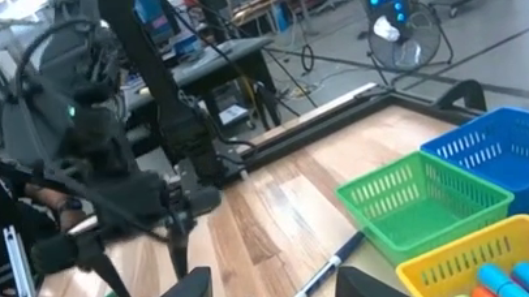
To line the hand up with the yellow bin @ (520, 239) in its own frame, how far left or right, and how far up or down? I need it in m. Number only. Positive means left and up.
-0.219, -0.085
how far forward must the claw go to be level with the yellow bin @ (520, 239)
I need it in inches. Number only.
8.3
